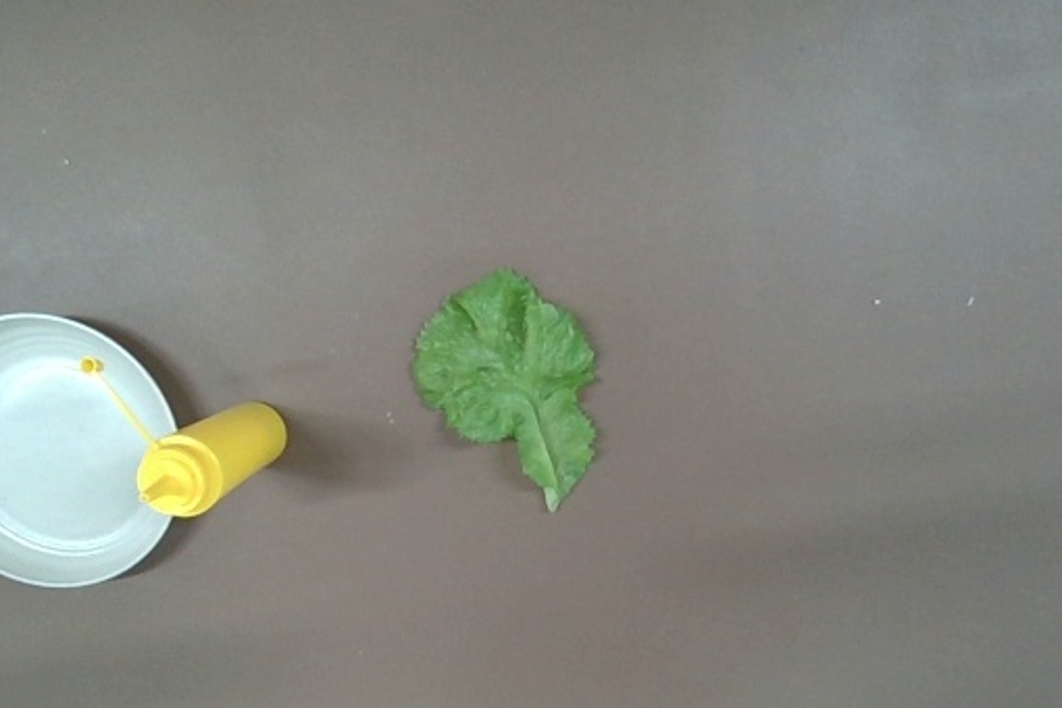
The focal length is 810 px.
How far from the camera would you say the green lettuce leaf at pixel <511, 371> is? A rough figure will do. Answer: Measured from the camera, the green lettuce leaf at pixel <511, 371> is 0.56 m away.
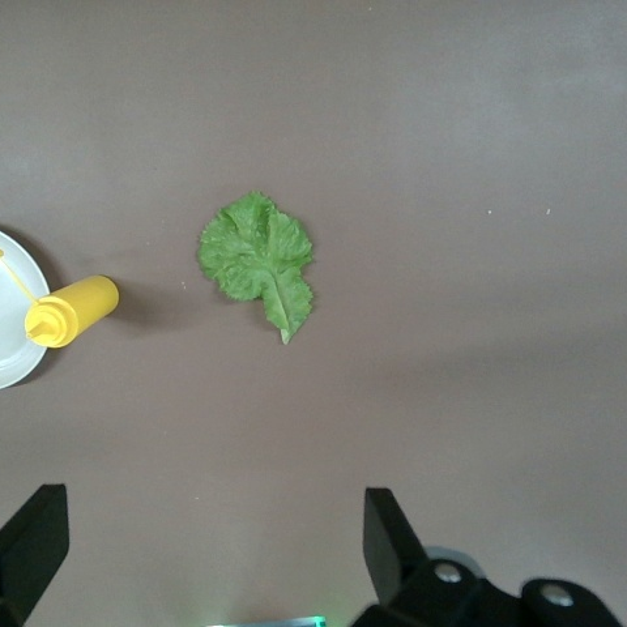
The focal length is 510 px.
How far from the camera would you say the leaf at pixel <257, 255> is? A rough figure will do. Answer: Measured from the camera, the leaf at pixel <257, 255> is 0.56 m away.
